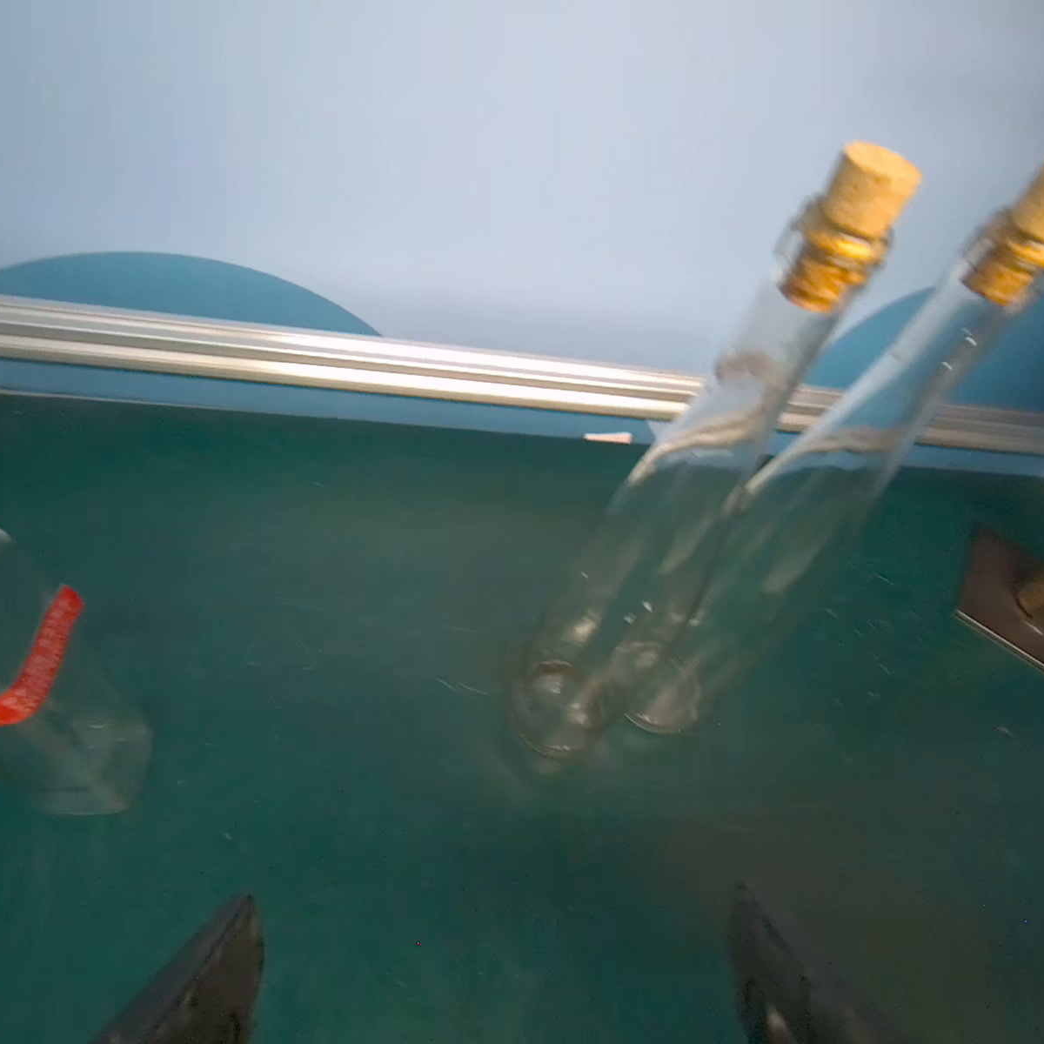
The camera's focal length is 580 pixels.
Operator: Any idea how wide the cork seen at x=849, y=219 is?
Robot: I'd estimate 2.4 cm.
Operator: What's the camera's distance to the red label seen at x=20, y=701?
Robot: 22.6 cm or so.
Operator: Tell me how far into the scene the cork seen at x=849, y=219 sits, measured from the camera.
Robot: That's 16.2 cm.
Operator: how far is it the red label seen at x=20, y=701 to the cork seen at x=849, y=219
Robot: Around 32.1 cm.
